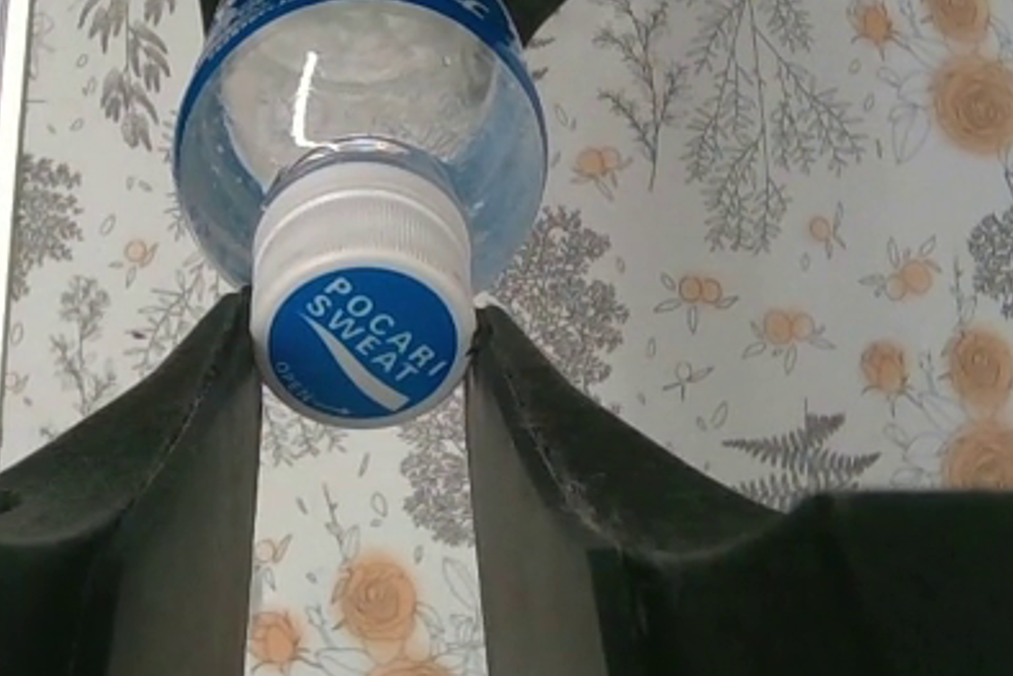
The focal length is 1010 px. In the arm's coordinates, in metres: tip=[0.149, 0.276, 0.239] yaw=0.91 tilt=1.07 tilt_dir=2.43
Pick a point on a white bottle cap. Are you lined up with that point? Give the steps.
White bottle cap: at (361, 309)
Where the gripper would land if lowered straight down: (368, 326)
Offset right in the picture ≈ -0.002 m
Offset up in the picture ≈ 0.001 m
Picture right, in the arm's axes = (cos(yaw), sin(yaw)) = (cos(0.91), sin(0.91)) = (0.614, 0.790)
Picture up, in the arm's axes = (-sin(yaw), cos(yaw)) = (-0.790, 0.614)
Move = offset right * picture right + offset up * picture up = -0.002 * (0.614, 0.790) + 0.001 * (-0.790, 0.614) = (-0.002, -0.001) m
New position = tip + move = (0.149, 0.276) + (-0.002, -0.001) = (0.147, 0.275) m
Distance to move = sqrt((-0.002)^2 + (-0.001)^2) = 0.002 m
Lined up (within 0.02 m)? 0.002 < 0.02, so yes
